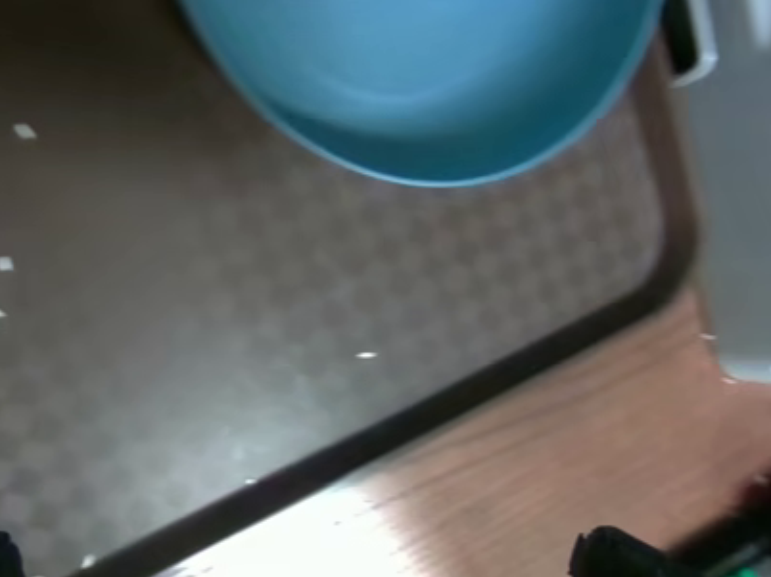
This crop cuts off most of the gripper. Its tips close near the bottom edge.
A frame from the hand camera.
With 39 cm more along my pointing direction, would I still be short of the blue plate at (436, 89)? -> Nope
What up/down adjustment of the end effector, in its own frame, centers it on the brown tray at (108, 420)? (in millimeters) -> Down 74 mm
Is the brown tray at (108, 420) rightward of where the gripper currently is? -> Nope
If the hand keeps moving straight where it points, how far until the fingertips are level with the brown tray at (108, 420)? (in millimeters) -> 152 mm
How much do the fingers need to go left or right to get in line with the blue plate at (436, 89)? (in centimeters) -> Right 6.4 cm
